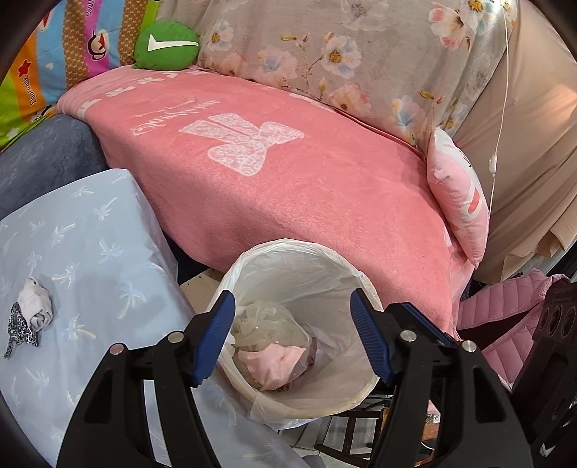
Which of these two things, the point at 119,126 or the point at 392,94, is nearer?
the point at 119,126

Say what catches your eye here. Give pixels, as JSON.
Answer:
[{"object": "pale blue palm-print sheet", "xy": [90, 260]}]

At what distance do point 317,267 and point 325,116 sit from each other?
572 millimetres

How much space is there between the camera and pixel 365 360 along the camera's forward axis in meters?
0.27

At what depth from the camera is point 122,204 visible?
0.29 m

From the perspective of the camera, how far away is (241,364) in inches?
12.37

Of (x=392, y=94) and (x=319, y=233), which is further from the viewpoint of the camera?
(x=392, y=94)

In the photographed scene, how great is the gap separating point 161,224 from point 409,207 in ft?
1.94

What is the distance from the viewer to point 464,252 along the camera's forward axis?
23.65 inches

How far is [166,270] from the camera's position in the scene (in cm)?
27.2

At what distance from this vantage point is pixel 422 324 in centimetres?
11.7

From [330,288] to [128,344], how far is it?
0.32 metres

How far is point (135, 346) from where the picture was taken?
179 millimetres

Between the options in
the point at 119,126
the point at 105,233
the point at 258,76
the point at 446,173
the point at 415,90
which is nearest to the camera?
the point at 105,233

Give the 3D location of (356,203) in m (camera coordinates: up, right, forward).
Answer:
(0.061, 0.121, 0.413)

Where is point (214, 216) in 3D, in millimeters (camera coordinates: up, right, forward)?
(33, -140, 376)

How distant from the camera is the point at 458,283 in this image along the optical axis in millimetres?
608

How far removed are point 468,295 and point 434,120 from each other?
0.83m
